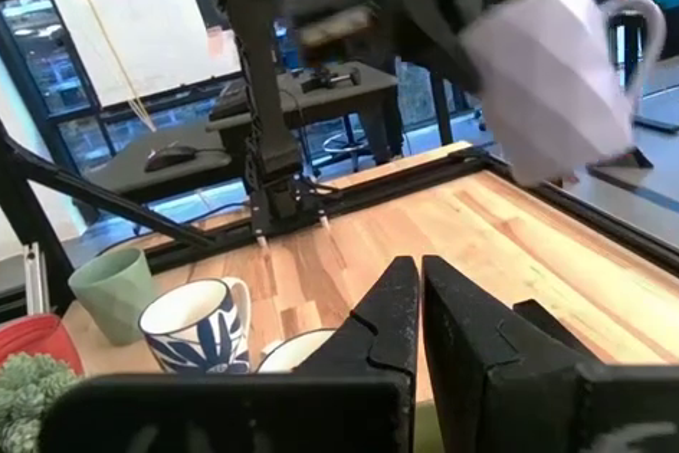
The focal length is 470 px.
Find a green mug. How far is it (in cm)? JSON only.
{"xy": [112, 286], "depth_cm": 55.1}
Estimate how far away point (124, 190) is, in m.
1.04
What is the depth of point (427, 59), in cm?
29.2
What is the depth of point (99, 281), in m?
0.59
